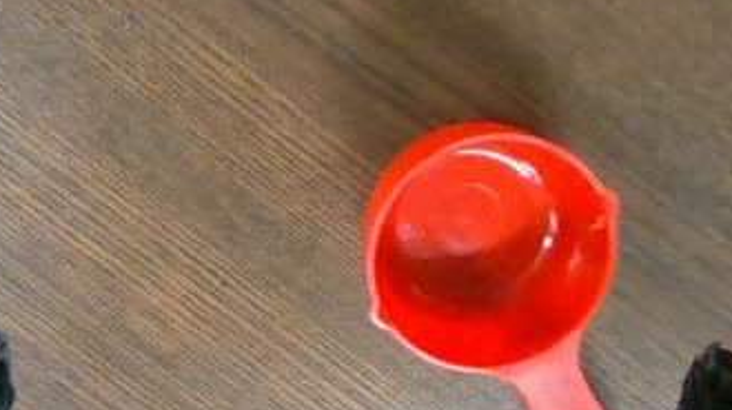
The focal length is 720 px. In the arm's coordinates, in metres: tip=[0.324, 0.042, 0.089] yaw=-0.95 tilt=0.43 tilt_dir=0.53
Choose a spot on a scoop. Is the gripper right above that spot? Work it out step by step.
Scoop: pixel (493, 229)
Going straight down, the gripper lands at: (340, 241)
Gap right in the image ~ 0.041 m
Gap up in the image ~ 0.004 m
Image right, in the arm's axes = (cos(yaw), sin(yaw)) = (cos(-0.95), sin(-0.95)) = (0.582, -0.813)
Image up, in the arm's axes = (-sin(yaw), cos(yaw)) = (0.813, 0.582)
Move = gap right * image right + gap up * image up = 0.041 * (0.582, -0.813) + 0.004 * (0.813, 0.582) = (0.027, -0.031) m
Target = tip + move = (0.324, 0.042) + (0.027, -0.031) = (0.351, 0.011) m
Distance to move = sqrt(0.027**2 + (-0.031)**2) = 0.041 m
Lined up (within 0.02 m)? 0.041 >= 0.02, so no
